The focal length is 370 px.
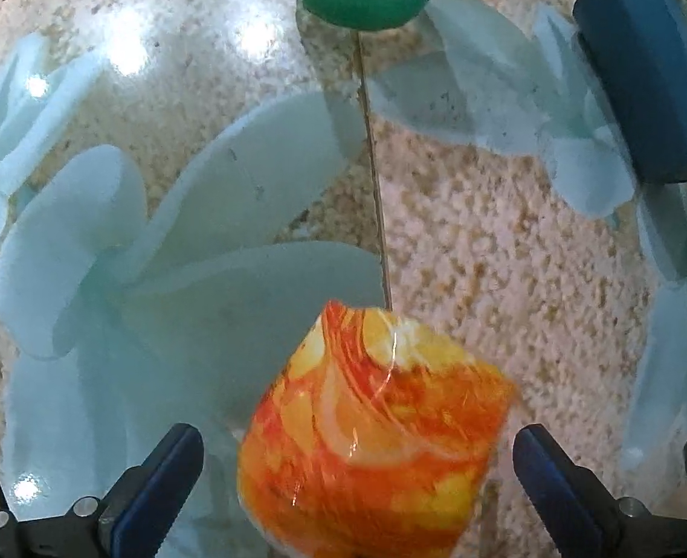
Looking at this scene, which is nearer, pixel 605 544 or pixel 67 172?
pixel 605 544

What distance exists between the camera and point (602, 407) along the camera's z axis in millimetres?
141

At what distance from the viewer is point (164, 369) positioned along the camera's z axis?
0.12 m

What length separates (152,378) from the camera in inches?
4.69

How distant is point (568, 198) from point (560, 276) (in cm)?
3.9

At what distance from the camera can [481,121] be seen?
5.76 inches

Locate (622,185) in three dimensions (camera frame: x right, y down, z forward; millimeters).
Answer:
(150, -57, 156)

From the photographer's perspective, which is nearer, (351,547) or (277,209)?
(351,547)

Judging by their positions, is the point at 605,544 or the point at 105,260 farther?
the point at 105,260

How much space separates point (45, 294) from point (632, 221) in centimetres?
28.3

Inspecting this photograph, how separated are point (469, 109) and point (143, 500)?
0.18m

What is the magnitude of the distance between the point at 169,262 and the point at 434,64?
5.52 inches

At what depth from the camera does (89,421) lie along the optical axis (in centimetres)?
11.3

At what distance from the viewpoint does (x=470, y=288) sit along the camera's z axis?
13.7 centimetres

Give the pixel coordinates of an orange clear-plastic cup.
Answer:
(379, 452)

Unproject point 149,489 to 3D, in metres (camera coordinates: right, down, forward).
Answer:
(-0.049, 0.050, 0.071)

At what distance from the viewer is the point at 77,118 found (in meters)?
0.12

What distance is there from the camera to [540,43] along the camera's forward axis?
16.0 cm
